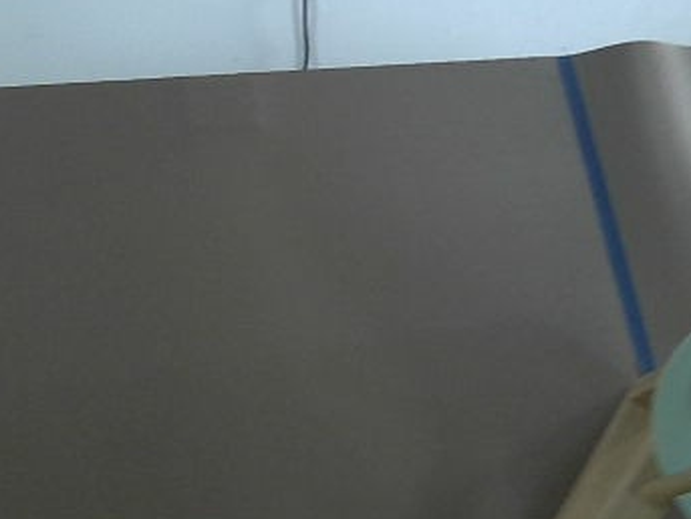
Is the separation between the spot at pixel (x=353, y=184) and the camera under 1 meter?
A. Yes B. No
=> A
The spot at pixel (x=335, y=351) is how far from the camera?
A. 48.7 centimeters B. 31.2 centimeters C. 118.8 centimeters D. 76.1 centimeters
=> A
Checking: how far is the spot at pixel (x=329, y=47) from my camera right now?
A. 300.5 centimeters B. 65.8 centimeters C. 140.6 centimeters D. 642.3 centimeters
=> B
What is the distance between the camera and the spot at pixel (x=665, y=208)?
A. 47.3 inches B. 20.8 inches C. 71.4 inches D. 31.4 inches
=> B
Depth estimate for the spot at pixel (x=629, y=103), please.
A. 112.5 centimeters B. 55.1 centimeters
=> B
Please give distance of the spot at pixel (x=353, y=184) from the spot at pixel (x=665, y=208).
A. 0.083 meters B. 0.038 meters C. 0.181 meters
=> C
